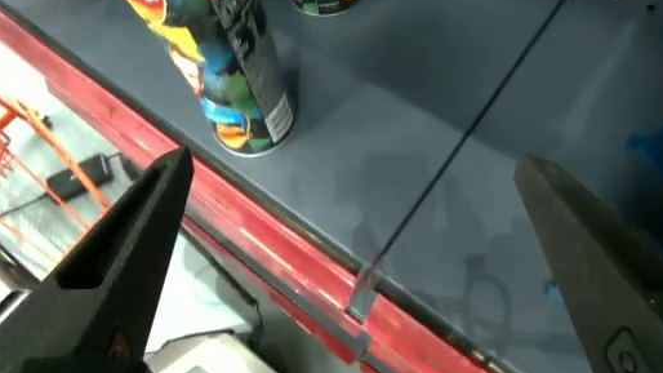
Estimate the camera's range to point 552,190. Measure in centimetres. Somewhere near 10.1 cm.
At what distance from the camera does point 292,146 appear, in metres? Estimated at 0.322 m.
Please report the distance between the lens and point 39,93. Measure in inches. Its depth is about 66.0 in.
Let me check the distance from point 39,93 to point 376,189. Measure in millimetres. Around 1860 mm, point to point.
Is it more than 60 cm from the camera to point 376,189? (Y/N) N
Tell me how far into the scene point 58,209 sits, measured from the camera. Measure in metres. About 1.493 m.
